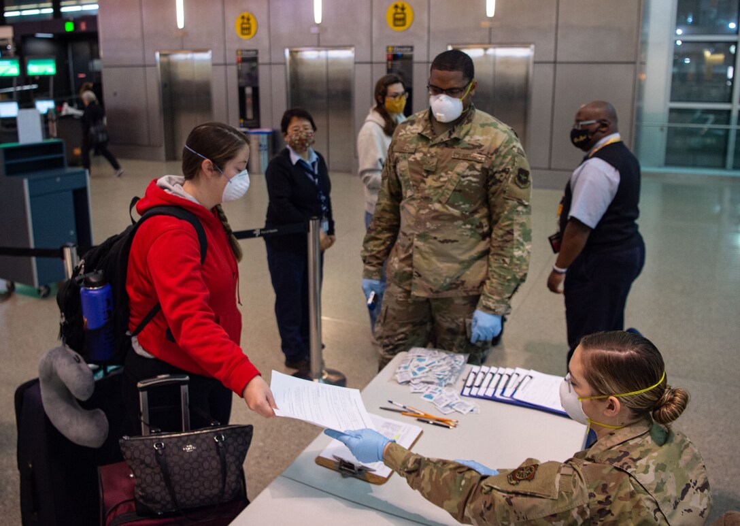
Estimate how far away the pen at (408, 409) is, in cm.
213.6
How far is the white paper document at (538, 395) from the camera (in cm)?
223.6
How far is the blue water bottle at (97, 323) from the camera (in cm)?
196.2
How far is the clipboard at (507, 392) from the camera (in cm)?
227.3
